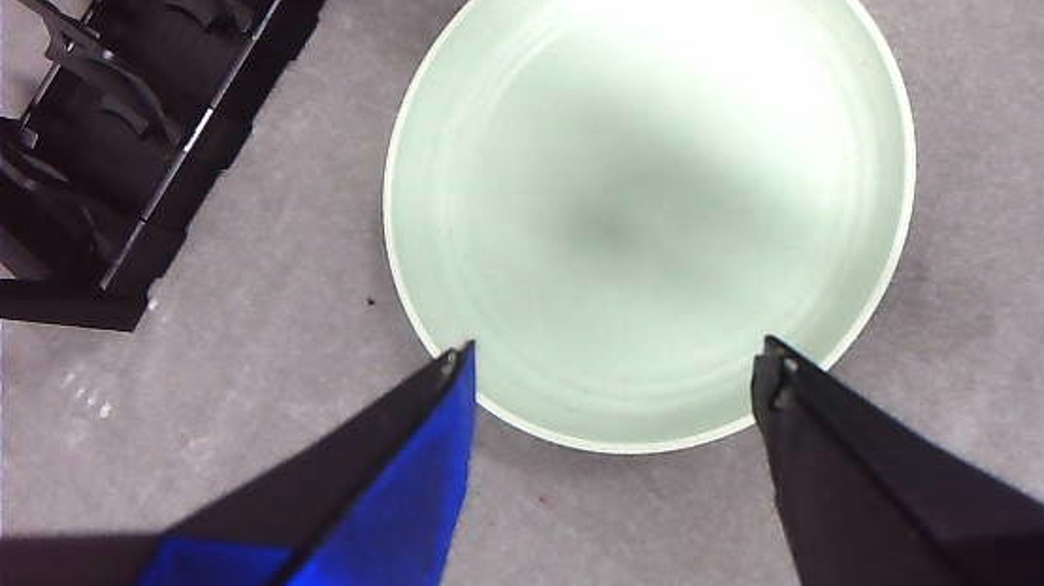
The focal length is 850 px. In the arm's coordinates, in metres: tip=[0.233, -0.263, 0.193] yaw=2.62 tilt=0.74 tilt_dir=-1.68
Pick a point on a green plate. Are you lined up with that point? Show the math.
Green plate: at (651, 161)
Spot straight below the gripper: (801, 420)
Offset right in the image ≈ -0.051 m
Offset up in the image ≈ 0.100 m
Image right, in the arm's axes = (cos(yaw), sin(yaw)) = (cos(2.62), sin(2.62)) = (-0.867, 0.498)
Image up, in the arm's axes = (-sin(yaw), cos(yaw)) = (-0.498, -0.867)
Move = offset right × image right + offset up × image up = -0.051 × (-0.867, 0.498) + 0.100 × (-0.498, -0.867) = (-0.006, -0.112) m
Target = tip + move = (0.233, -0.263) + (-0.006, -0.112) = (0.227, -0.375) m
Length of the move = √((-0.006)² + (-0.112)²) = 0.112 m
Lined up (within 0.02 m)? 0.112 ≥ 0.02, so no
